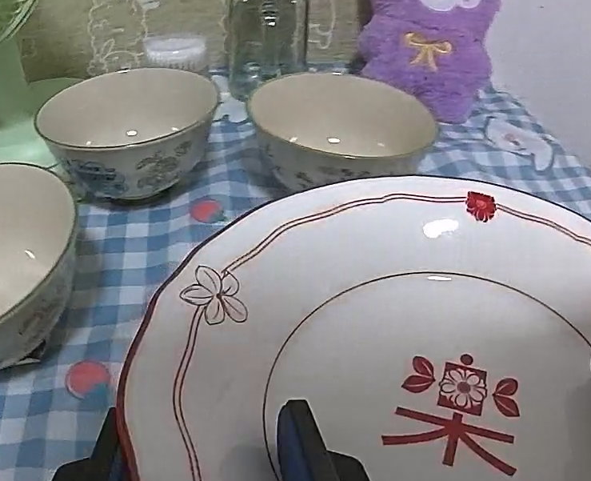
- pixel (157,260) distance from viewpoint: 0.29 m
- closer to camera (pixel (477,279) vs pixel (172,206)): Pixel (477,279)
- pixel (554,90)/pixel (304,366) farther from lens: Pixel (554,90)
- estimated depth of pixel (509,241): 0.17 m
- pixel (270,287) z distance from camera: 0.15 m
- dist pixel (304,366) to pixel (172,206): 0.22 m
